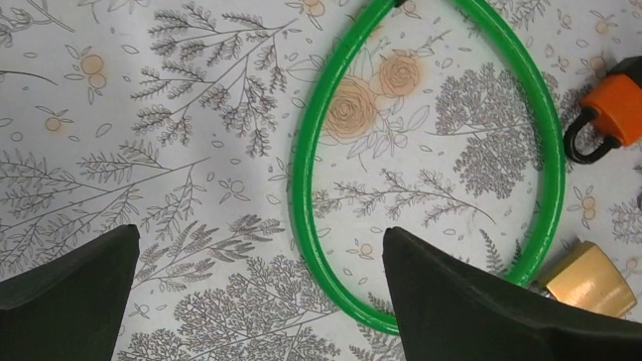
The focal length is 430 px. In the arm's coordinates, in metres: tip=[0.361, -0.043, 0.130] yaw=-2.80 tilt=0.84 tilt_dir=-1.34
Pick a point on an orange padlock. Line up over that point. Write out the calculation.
Orange padlock: pixel (634, 101)
Spot straight below the gripper: (239, 199)
Offset right in the image ≈ 0.250 m
Offset up in the image ≈ 0.063 m
Image right, in the arm's axes = (cos(yaw), sin(yaw)) = (cos(-2.80), sin(-2.80)) = (-0.942, -0.335)
Image up, in the arm's axes = (-sin(yaw), cos(yaw)) = (0.335, -0.942)
Move = offset right · image right + offset up · image up = 0.250 · (-0.942, -0.335) + 0.063 · (0.335, -0.942) = (-0.214, -0.143) m
New position = tip + move = (0.361, -0.043) + (-0.214, -0.143) = (0.147, -0.186) m
Distance to move = √((-0.214)² + (-0.143)²) = 0.257 m
Lined up before moving (within 0.02 m)? 0.257 ≥ 0.02, so no
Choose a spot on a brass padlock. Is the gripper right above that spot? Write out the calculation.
Brass padlock: pixel (584, 282)
Spot straight below the gripper: (239, 199)
Offset right in the image ≈ 0.230 m
Offset up in the image ≈ -0.056 m
Image right, in the arm's axes = (cos(yaw), sin(yaw)) = (cos(-2.80), sin(-2.80)) = (-0.942, -0.335)
Image up, in the arm's axes = (-sin(yaw), cos(yaw)) = (0.335, -0.942)
Move = offset right · image right + offset up · image up = 0.230 · (-0.942, -0.335) + (-0.056) · (0.335, -0.942) = (-0.235, -0.024) m
New position = tip + move = (0.361, -0.043) + (-0.235, -0.024) = (0.126, -0.067) m
Distance to move = √((-0.235)² + (-0.024)²) = 0.236 m
Lined up (within 0.02 m)? 0.236 ≥ 0.02, so no
